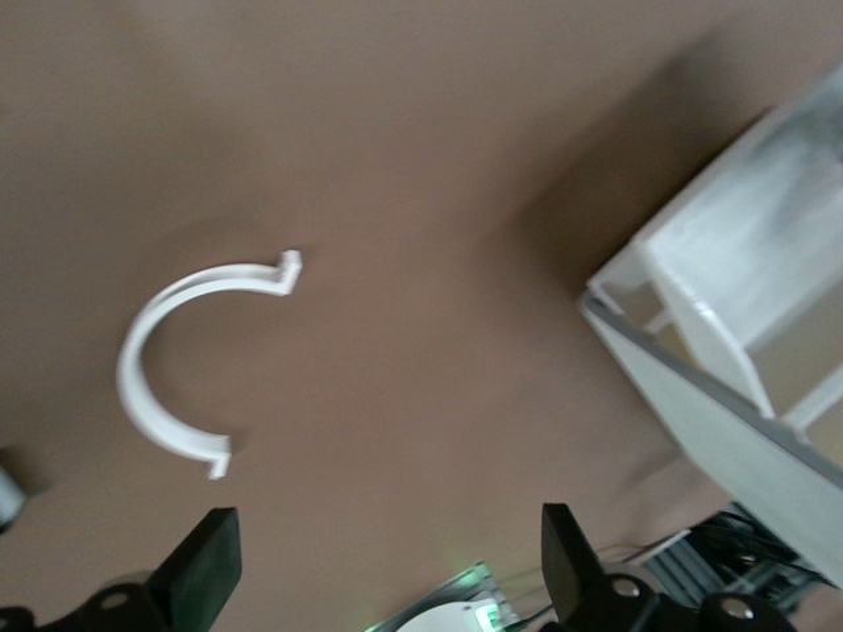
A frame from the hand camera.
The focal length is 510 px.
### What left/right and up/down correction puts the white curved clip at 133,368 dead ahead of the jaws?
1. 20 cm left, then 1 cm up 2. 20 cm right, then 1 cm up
1.

